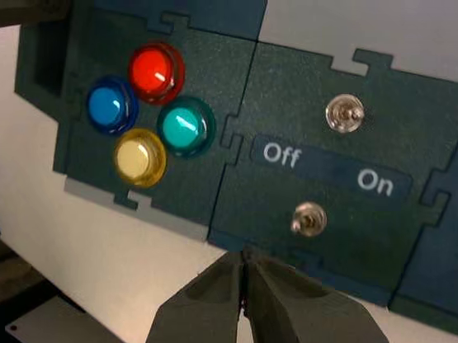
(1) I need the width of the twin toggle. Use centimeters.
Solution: 1.7
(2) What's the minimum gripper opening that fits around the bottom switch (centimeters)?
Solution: 1.7
